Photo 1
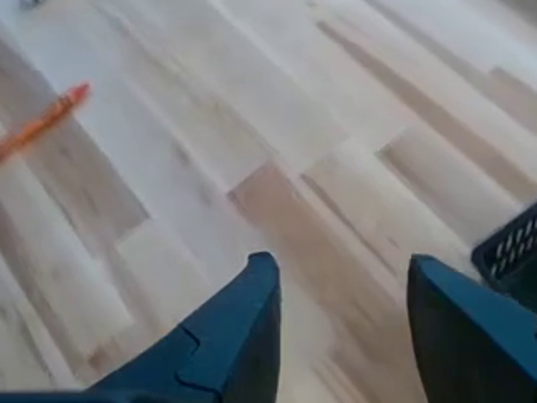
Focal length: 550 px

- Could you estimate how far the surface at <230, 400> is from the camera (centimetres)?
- 6.2cm
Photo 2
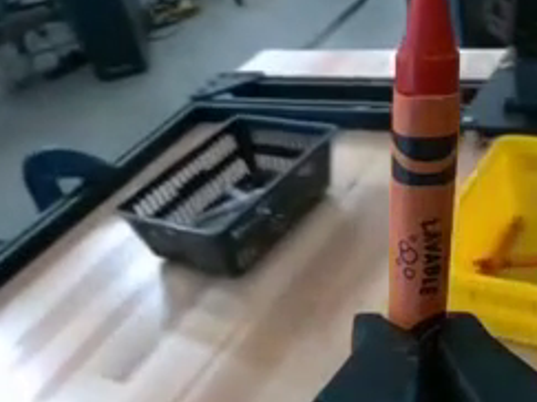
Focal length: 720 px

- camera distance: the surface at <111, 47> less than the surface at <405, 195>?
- No
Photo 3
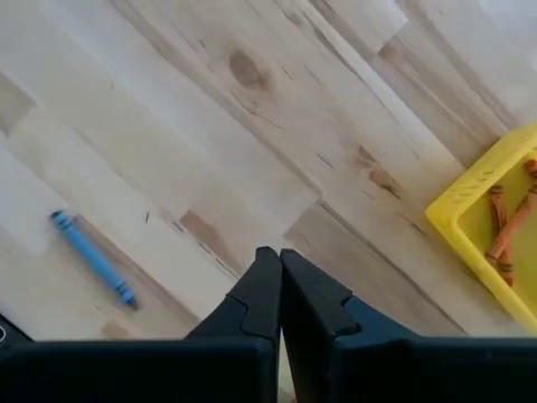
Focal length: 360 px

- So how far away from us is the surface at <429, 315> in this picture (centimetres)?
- 29.3cm
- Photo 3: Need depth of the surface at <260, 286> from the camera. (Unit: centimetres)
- 7.8cm
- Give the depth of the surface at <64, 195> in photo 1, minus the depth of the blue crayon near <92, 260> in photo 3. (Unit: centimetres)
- 11.0cm
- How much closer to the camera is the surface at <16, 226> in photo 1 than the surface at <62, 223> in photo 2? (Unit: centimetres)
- 29.1cm
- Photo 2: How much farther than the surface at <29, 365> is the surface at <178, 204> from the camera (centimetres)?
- 8.4cm
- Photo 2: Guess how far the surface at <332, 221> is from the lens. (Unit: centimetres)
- 55.5cm
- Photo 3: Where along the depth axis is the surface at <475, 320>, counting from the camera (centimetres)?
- 29.8cm
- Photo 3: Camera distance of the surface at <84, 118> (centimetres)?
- 24.5cm
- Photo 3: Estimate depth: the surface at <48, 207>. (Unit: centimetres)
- 24.8cm
